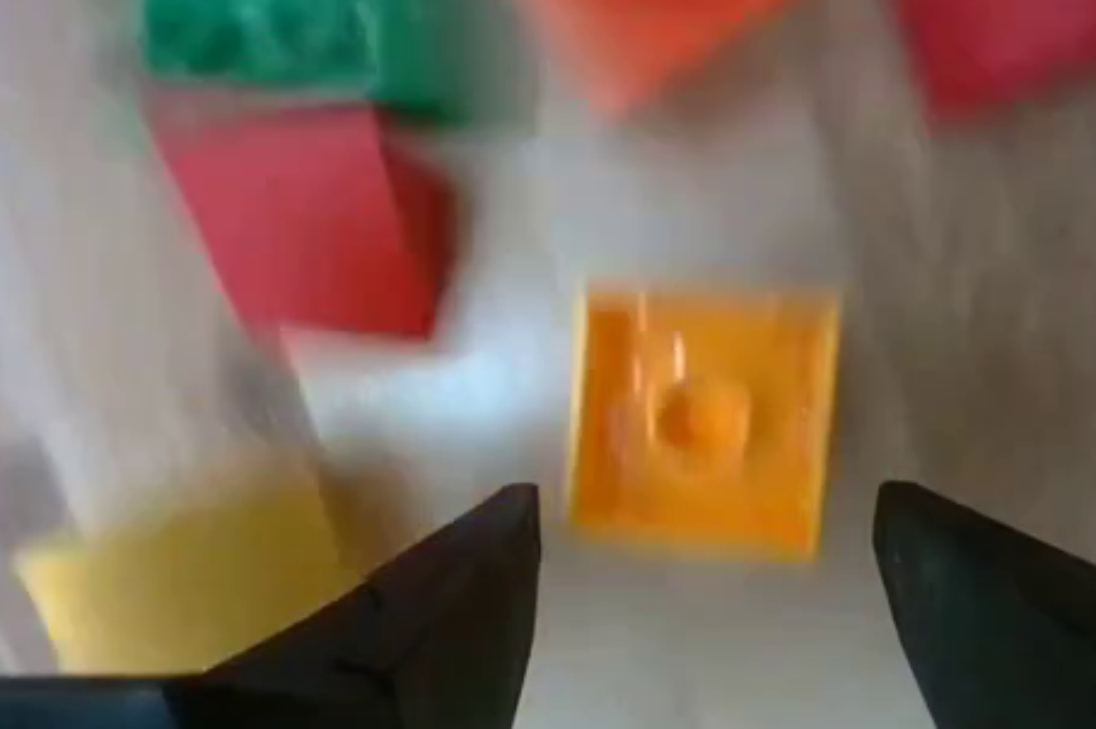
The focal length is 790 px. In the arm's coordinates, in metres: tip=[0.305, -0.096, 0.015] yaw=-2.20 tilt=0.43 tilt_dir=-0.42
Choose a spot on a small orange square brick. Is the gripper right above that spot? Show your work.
Small orange square brick: pixel (698, 416)
Spot straight below the gripper: (707, 522)
Offset right in the image ≈ -0.001 m
Offset up in the image ≈ 0.015 m
Image right, in the arm's axes = (cos(yaw), sin(yaw)) = (cos(-2.20), sin(-2.20)) = (-0.589, -0.808)
Image up, in the arm's axes = (-sin(yaw), cos(yaw)) = (0.808, -0.589)
Move = offset right × image right + offset up × image up = -0.001 × (-0.589, -0.808) + 0.015 × (0.808, -0.589) = (0.013, -0.008) m
Target = tip + move = (0.305, -0.096) + (0.013, -0.008) = (0.318, -0.104) m
Length of the move = √(0.013² + (-0.008)²) = 0.015 m
Lined up (within 0.02 m)? 0.015 < 0.02, so yes
